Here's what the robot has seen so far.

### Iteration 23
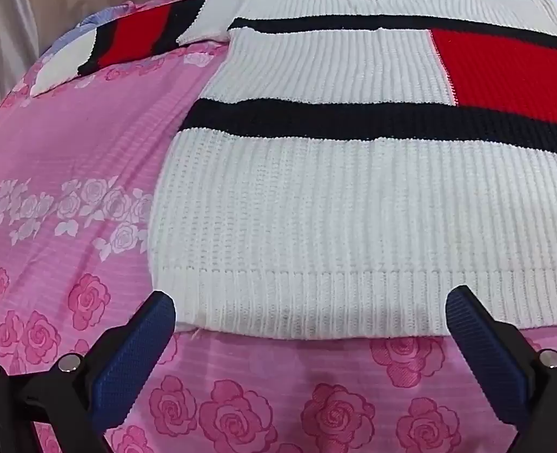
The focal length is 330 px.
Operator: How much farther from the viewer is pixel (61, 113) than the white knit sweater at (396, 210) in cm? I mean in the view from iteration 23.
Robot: ~15.1cm

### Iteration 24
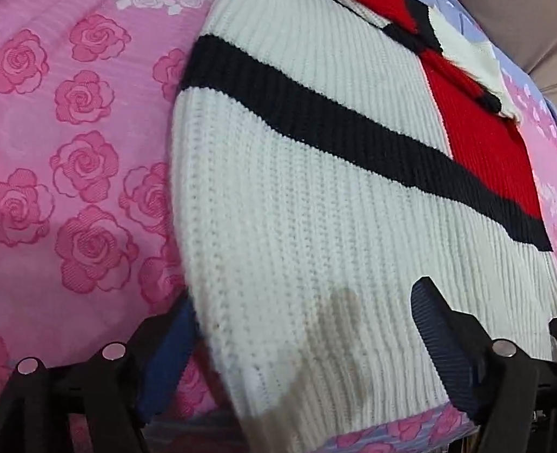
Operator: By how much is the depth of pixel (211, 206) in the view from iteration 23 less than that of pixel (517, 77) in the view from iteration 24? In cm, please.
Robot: 36.6cm
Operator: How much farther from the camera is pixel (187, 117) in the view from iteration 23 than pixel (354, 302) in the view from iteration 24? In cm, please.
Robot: 11.3cm

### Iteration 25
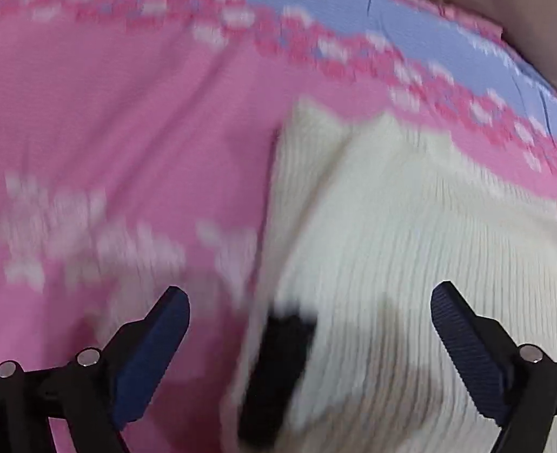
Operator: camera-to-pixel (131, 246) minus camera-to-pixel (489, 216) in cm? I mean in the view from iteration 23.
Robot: ~3.0cm
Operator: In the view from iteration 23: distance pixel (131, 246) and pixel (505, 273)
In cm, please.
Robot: ~21.4cm
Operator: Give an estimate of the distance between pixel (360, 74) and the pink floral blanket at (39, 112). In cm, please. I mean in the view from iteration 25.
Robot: ~27.3cm
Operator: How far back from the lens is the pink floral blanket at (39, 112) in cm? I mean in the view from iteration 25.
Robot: ~16.8cm
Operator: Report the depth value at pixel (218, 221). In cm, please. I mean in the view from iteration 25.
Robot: ~16.6cm
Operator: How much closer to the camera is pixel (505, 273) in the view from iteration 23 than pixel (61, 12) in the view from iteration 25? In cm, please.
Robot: 8.4cm
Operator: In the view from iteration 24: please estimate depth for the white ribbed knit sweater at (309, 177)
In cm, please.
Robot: ~15.3cm
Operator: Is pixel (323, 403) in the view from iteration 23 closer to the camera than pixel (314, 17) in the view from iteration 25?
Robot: yes
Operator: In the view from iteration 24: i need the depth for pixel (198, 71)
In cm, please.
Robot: ~14.0cm
